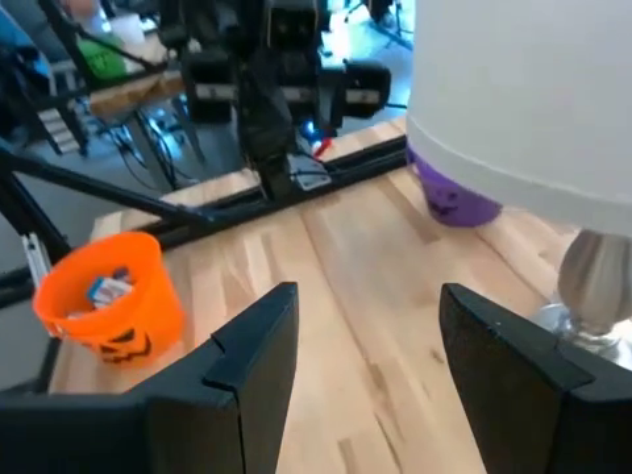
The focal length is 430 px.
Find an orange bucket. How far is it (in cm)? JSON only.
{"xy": [129, 329], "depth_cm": 48.4}
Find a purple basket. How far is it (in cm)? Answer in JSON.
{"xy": [461, 208], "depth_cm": 57.4}
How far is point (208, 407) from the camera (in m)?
0.052
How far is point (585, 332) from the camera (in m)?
0.352
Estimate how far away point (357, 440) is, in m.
0.404
